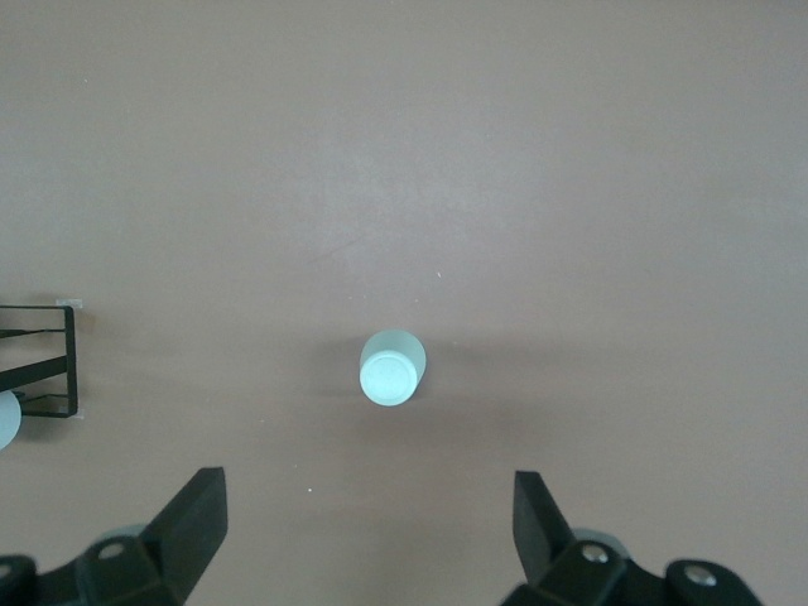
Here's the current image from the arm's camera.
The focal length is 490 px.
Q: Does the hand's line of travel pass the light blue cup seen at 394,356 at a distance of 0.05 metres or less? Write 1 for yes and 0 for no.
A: 1
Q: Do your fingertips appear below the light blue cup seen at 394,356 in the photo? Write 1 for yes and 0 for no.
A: 1
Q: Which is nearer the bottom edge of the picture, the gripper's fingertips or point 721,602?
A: Point 721,602
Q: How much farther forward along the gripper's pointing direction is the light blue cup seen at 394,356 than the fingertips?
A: Approximately 315 millimetres
